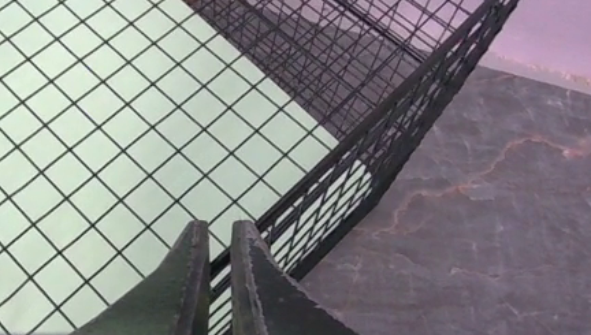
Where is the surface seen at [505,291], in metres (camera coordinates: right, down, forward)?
(0.144, 0.087, 0.432)

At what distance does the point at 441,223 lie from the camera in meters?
0.448

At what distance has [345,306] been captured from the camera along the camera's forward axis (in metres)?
0.409

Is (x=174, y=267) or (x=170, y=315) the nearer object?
(x=170, y=315)

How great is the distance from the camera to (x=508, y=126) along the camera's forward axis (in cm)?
49.6

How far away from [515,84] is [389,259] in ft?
0.648

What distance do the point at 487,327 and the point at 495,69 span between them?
0.724ft

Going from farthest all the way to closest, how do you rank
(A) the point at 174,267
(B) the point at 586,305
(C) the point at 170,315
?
(B) the point at 586,305 > (A) the point at 174,267 > (C) the point at 170,315

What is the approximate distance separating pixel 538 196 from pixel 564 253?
46mm

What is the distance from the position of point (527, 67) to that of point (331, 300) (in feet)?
0.894

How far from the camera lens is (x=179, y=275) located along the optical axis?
0.103 metres

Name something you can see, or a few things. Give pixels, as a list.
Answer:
- wire basket (467, 26)

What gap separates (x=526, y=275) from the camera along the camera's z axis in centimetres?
44.0

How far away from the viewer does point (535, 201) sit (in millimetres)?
468

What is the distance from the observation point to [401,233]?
1.443 feet

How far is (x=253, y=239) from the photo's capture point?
4.96 inches

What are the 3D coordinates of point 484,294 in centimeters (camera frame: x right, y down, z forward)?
(12.9, 8.8, 42.9)
